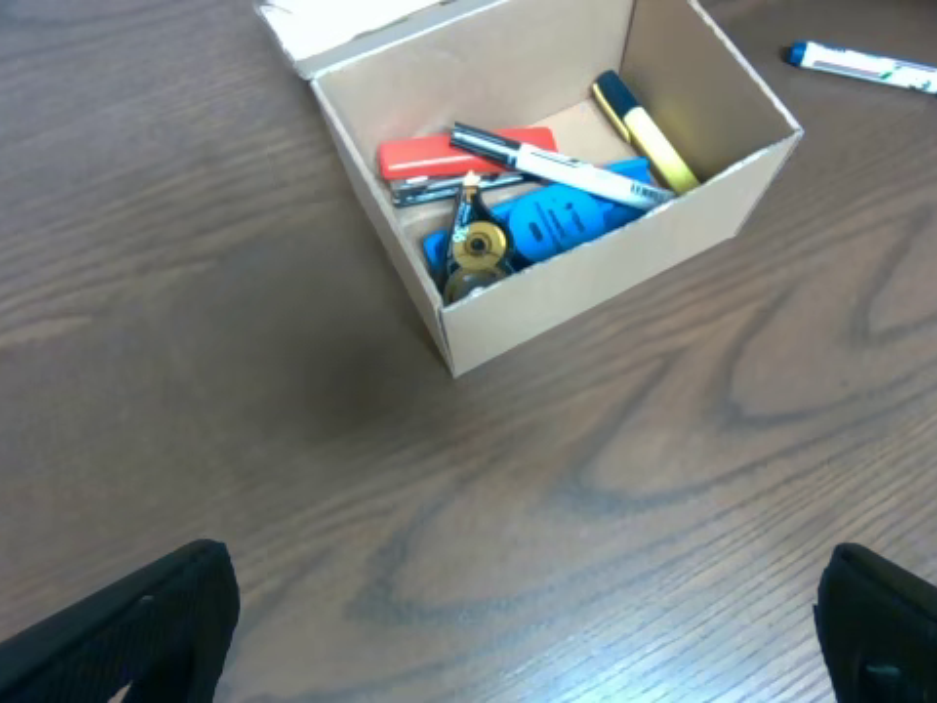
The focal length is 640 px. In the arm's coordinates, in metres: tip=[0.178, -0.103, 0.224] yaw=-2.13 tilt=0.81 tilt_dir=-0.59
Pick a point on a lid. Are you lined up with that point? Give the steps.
Lid: at (328, 30)
Going straight down, the gripper lands at: (503, 586)
Error right in the picture ≈ -0.120 m
Error up in the picture ≈ 0.337 m
Picture right, in the arm's axes = (cos(yaw), sin(yaw)) = (cos(-2.13), sin(-2.13)) = (-0.531, -0.848)
Picture up, in the arm's axes = (-sin(yaw), cos(yaw)) = (0.848, -0.531)
Move = error right × picture right + error up × picture up = -0.120 × (-0.531, -0.848) + 0.337 × (0.848, -0.531) = (0.349, -0.077) m
Target = tip + move = (0.178, -0.103) + (0.349, -0.077) = (0.527, -0.180) m
Distance to move = √(0.349² + (-0.077)²) = 0.357 m
Lined up (within 0.02 m)? 0.357 ≥ 0.02, so no
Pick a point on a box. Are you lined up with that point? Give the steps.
Box: at (414, 65)
Going straight down, the gripper lands at: (503, 586)
Error right in the picture ≈ -0.050 m
Error up in the picture ≈ 0.245 m
Picture right, in the arm's axes = (cos(yaw), sin(yaw)) = (cos(-2.13), sin(-2.13)) = (-0.531, -0.848)
Picture up, in the arm's axes = (-sin(yaw), cos(yaw)) = (0.848, -0.531)
Move = error right × picture right + error up × picture up = -0.050 × (-0.531, -0.848) + 0.245 × (0.848, -0.531) = (0.234, -0.088) m
Target = tip + move = (0.178, -0.103) + (0.234, -0.088) = (0.412, -0.191) m
Distance to move = √(0.234² + (-0.088)²) = 0.250 m
Lined up (within 0.02 m)? 0.250 ≥ 0.02, so no
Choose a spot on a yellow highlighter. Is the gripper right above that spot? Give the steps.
Yellow highlighter: at (627, 116)
Going straight down, the gripper lands at: (503, 586)
Error right in the picture ≈ 0.071 m
Error up in the picture ≈ 0.270 m
Picture right, in the arm's axes = (cos(yaw), sin(yaw)) = (cos(-2.13), sin(-2.13)) = (-0.531, -0.848)
Picture up, in the arm's axes = (-sin(yaw), cos(yaw)) = (0.848, -0.531)
Move = error right × picture right + error up × picture up = 0.071 × (-0.531, -0.848) + 0.270 × (0.848, -0.531) = (0.191, -0.204) m
Target = tip + move = (0.178, -0.103) + (0.191, -0.204) = (0.369, -0.307) m
Distance to move = √(0.191² + (-0.204)²) = 0.279 m
Lined up (within 0.02 m)? 0.279 ≥ 0.02, so no
